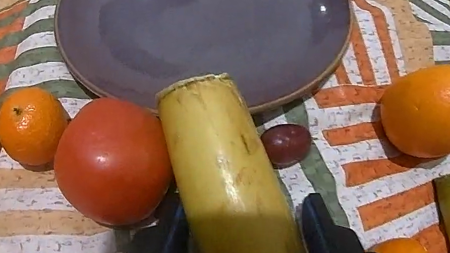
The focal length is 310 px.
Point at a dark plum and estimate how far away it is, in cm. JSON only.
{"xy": [286, 143], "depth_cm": 13.8}
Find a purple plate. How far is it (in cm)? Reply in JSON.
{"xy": [206, 0], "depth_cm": 19.2}
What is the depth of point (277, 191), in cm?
10.1
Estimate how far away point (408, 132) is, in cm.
14.4
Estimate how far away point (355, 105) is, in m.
0.17
